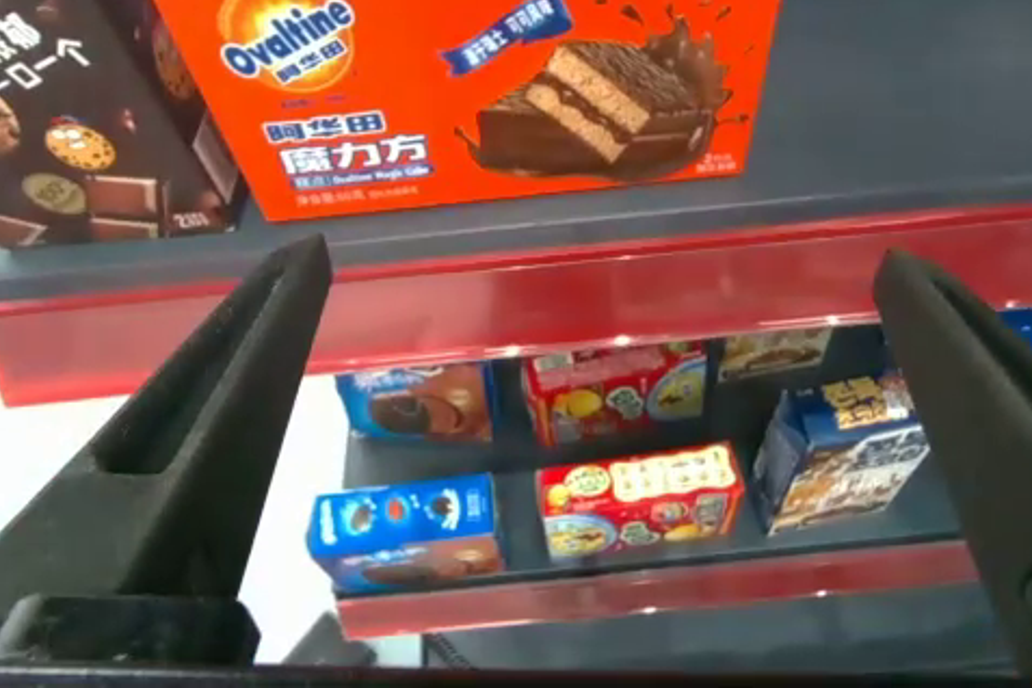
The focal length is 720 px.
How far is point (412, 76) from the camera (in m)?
0.207
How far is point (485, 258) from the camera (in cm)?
23.7
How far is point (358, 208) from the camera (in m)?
0.245
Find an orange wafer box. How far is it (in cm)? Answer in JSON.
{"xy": [470, 50], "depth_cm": 20.2}
